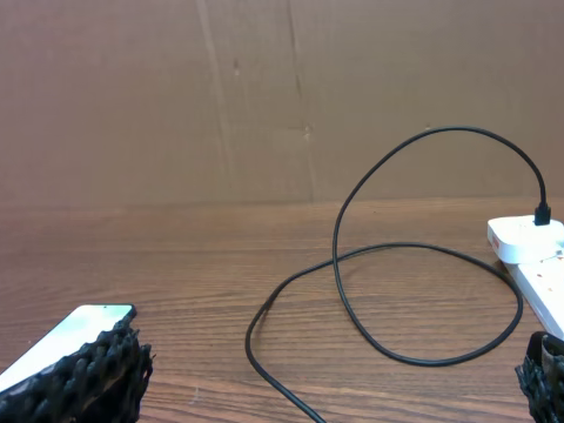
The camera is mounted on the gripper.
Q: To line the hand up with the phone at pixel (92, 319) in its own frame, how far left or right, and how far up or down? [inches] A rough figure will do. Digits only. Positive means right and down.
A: -11, 8
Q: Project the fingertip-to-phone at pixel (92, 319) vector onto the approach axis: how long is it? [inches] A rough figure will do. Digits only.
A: 10
